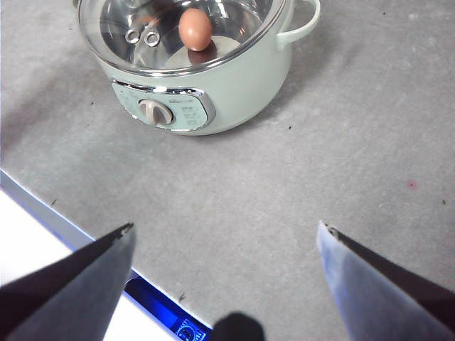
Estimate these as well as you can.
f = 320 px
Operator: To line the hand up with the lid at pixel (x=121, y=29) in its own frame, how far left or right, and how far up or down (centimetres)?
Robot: left: 13.6, then up: 9.0
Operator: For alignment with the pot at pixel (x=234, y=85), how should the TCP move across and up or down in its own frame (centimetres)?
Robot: right: 0.3, then up: 3.2
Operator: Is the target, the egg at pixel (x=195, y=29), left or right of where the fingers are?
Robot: left
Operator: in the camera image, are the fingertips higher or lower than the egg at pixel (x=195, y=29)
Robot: lower
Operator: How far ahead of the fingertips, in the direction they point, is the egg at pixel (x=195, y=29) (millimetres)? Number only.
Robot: 328
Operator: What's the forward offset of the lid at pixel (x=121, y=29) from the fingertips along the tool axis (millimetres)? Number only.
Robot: 317
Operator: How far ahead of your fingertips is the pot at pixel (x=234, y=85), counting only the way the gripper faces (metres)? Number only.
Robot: 0.240
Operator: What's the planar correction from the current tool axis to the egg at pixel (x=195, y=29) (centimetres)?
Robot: left: 4.6, then up: 9.1
